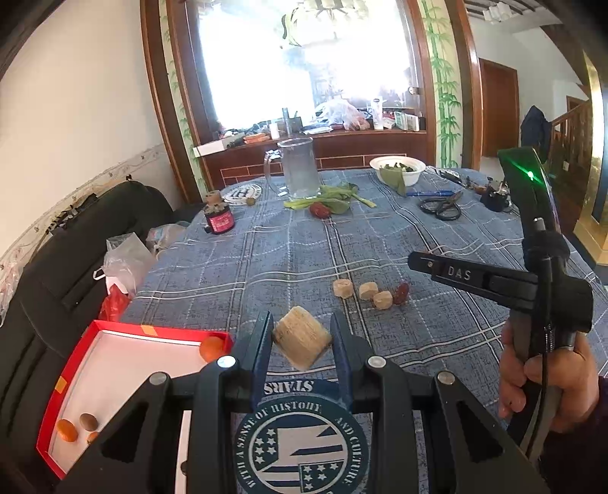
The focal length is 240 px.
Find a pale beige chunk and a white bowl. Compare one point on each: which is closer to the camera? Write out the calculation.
Pale beige chunk: pixel (301, 336), depth ≈ 10.6 cm
White bowl: pixel (414, 163), depth ≈ 55.4 cm
Depths: 10.6 < 55.4
Closer: pale beige chunk
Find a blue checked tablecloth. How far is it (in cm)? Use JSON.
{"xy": [380, 236], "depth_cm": 38.1}
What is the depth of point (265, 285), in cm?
32.0
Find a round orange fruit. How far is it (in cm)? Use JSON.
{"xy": [211, 348], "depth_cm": 21.9}
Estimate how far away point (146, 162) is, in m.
1.252
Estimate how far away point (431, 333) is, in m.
0.222
